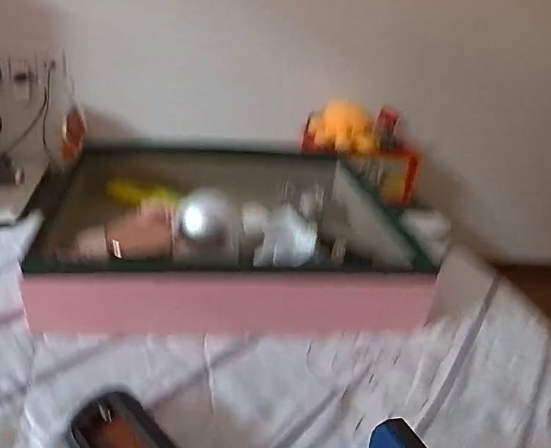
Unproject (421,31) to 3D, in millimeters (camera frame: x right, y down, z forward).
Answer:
(510, -648, 1376)

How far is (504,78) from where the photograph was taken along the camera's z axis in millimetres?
1519

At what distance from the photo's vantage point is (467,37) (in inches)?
55.80

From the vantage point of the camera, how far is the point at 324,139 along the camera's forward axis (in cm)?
127.7

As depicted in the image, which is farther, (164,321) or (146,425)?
(164,321)

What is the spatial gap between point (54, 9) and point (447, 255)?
3.920 feet

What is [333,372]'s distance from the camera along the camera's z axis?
0.27m

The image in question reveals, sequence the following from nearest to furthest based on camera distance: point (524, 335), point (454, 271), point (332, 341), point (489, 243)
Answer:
point (332, 341)
point (524, 335)
point (454, 271)
point (489, 243)

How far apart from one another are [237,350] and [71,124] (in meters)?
1.09

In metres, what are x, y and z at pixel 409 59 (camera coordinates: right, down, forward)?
(0.465, -0.554, 1.412)

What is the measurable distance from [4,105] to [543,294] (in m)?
2.27

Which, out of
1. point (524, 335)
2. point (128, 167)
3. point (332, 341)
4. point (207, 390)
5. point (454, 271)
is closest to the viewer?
point (207, 390)

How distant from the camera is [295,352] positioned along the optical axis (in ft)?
0.93

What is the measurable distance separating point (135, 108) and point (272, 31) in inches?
18.49

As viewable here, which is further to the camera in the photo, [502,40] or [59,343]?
[502,40]

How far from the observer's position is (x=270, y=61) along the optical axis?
1314 mm

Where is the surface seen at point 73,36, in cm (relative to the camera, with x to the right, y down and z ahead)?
(-54.1, -55.9, 112.9)

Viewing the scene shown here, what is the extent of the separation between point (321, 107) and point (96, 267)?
125.8 cm

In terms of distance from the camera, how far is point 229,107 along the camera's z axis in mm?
1349

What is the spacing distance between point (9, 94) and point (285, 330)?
4.038 feet

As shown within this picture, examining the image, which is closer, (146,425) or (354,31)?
(146,425)

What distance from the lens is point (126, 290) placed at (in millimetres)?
259

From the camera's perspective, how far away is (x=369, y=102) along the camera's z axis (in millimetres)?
1447
